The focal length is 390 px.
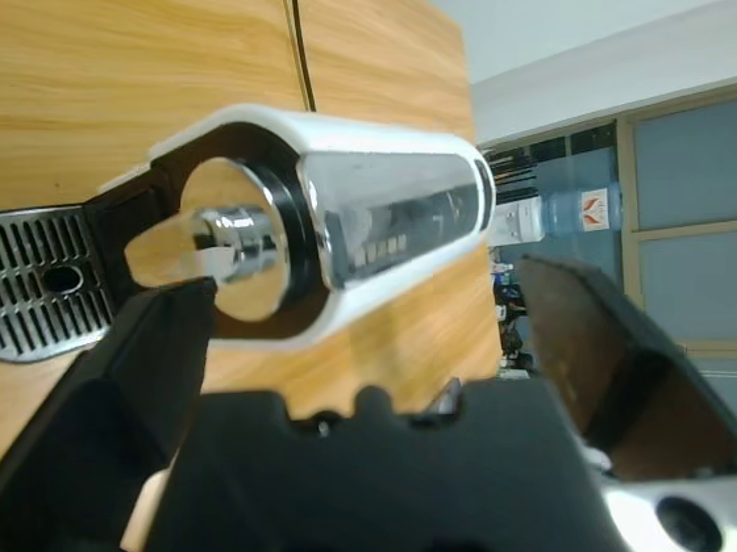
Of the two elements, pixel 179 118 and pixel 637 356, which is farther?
pixel 179 118

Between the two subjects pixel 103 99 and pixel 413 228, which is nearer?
pixel 413 228

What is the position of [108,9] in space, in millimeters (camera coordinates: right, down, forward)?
(-188, -193, 284)

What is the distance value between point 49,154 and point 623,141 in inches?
91.72

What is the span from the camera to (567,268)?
0.09m

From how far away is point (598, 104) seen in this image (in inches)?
72.17

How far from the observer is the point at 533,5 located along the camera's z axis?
1.83 m

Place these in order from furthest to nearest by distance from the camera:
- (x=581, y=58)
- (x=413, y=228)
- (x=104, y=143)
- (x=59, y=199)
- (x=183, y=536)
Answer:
(x=581, y=58) > (x=104, y=143) > (x=59, y=199) > (x=413, y=228) > (x=183, y=536)

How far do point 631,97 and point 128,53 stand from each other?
6.812 feet

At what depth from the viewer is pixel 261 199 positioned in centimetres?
13.8

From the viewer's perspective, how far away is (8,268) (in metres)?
0.20

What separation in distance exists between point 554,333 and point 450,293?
0.70m

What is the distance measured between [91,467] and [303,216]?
9.6 centimetres

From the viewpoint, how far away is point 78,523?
0.209 ft

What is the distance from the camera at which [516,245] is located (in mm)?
2231

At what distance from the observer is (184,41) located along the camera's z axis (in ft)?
1.10

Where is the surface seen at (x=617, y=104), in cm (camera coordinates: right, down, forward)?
(110.4, -75.9, 179.8)

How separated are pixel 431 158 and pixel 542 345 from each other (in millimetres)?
135

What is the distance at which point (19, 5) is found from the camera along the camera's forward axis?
23.6 centimetres

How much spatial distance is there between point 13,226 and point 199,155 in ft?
0.44

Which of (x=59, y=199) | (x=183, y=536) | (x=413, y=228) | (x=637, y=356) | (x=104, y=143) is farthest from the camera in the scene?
(x=104, y=143)

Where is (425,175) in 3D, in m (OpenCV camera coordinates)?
(0.028, -0.050, 0.197)
